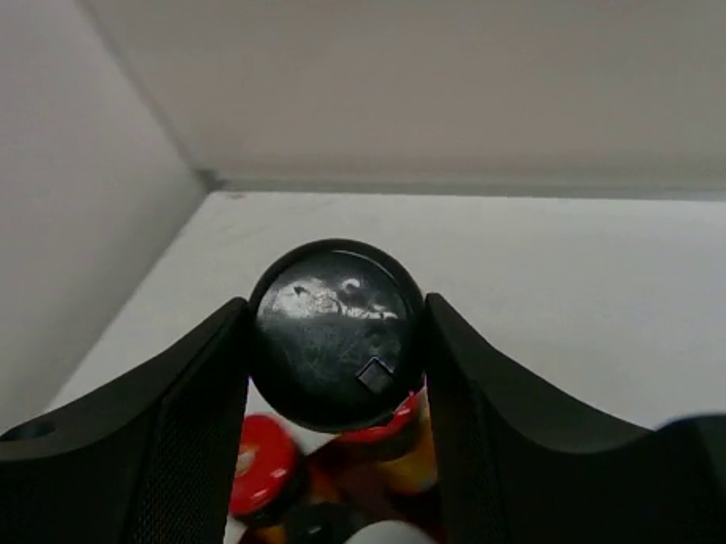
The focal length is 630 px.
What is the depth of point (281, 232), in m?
0.790
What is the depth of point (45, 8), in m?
0.770
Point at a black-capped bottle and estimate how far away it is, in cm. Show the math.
Location: (335, 335)
Opposite edges: (334, 240), (334, 433)
Span in pixels = 433 − 240 = 193 px
Real span ≈ 4.2 cm
Distance from the camera = focal length × real span / span in pixels = 630 × 4.2 / 193 = 13.7 cm
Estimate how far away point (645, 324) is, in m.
0.515
